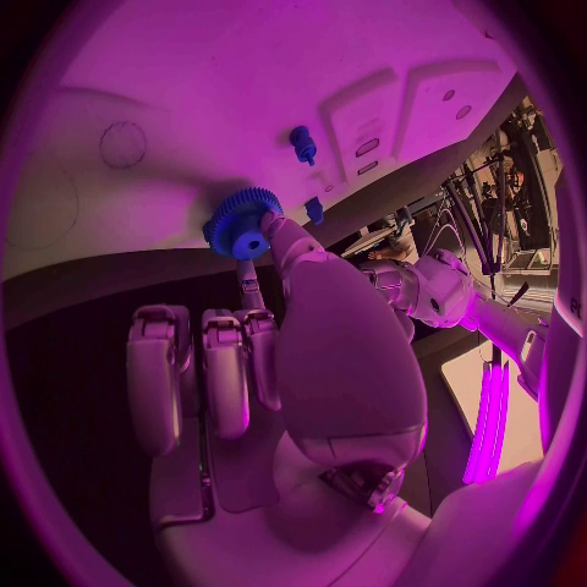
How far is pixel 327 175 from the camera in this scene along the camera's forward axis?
0.498 ft

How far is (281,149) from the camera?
0.101 meters

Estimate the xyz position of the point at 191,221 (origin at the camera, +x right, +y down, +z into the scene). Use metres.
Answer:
(-0.085, -0.050, 0.125)

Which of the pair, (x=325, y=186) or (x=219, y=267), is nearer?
(x=325, y=186)

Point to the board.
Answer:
(220, 73)

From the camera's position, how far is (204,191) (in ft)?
0.337

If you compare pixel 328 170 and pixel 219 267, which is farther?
pixel 219 267

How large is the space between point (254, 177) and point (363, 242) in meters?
1.560

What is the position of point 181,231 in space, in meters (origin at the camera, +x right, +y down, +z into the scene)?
(-0.098, -0.045, 0.128)

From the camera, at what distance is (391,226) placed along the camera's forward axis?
4.366 feet

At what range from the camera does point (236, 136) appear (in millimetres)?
76

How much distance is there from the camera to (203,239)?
16.2 centimetres

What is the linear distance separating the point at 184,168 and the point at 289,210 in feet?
0.467

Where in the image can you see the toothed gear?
[243,228]

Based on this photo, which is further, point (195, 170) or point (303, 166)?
point (303, 166)

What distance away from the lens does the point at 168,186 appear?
0.259 feet

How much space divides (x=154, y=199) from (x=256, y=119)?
7.6 cm

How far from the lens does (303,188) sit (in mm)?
165

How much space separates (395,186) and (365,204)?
0.240 ft
